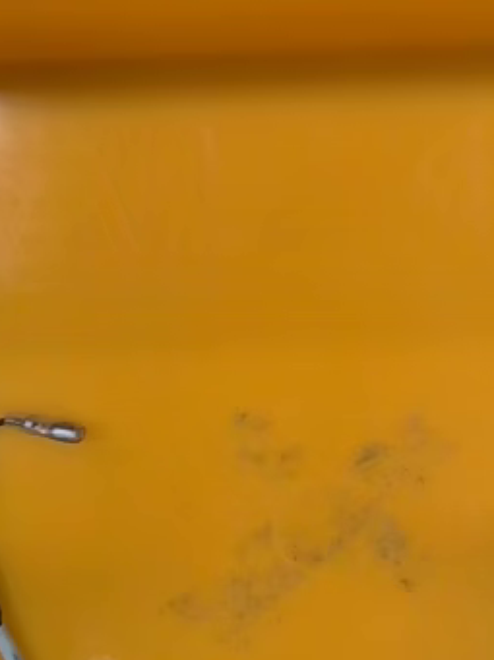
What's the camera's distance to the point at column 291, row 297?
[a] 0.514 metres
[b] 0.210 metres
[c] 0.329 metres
[b] 0.210 metres
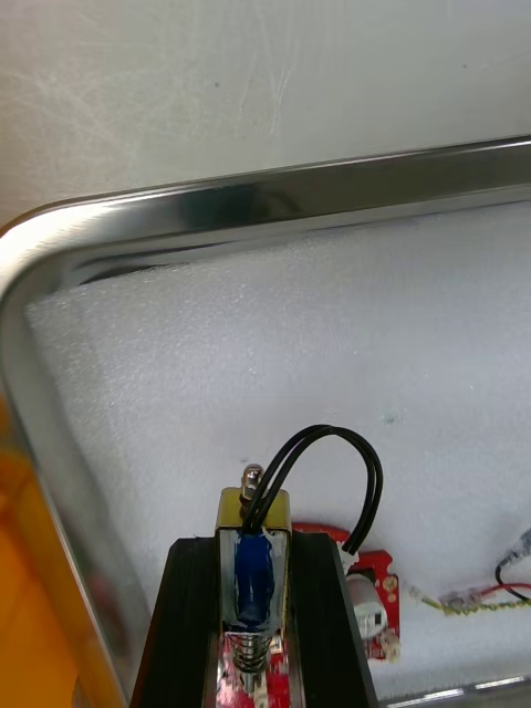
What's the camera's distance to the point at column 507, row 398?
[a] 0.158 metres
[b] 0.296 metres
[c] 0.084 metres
[a] 0.158 metres
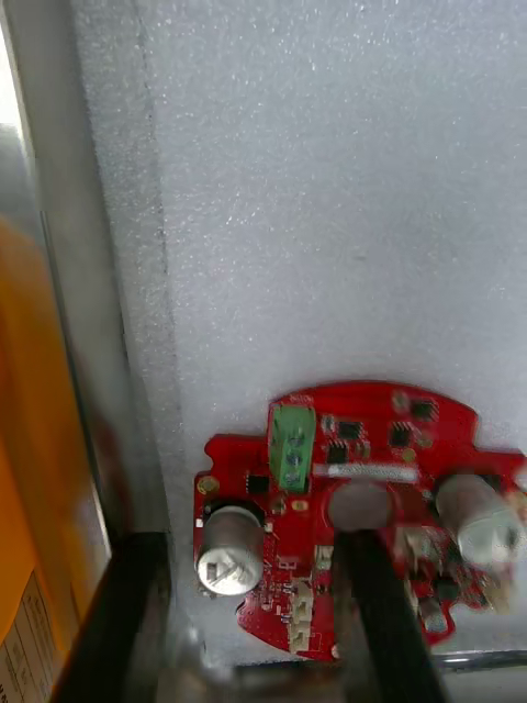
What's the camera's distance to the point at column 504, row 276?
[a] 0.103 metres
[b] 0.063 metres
[a] 0.103 metres
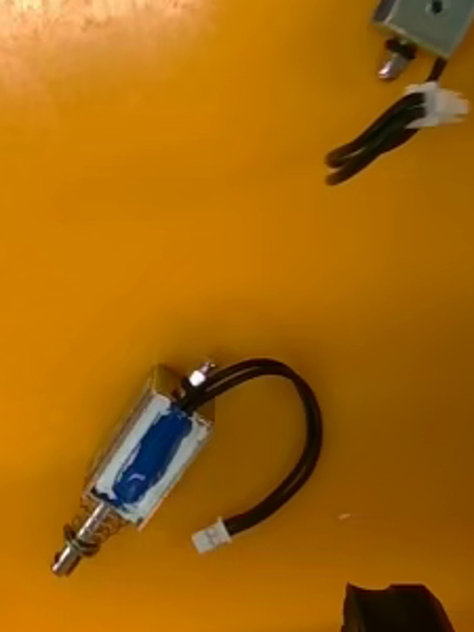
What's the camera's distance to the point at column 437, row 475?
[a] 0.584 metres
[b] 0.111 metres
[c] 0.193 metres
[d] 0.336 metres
[c] 0.193 metres
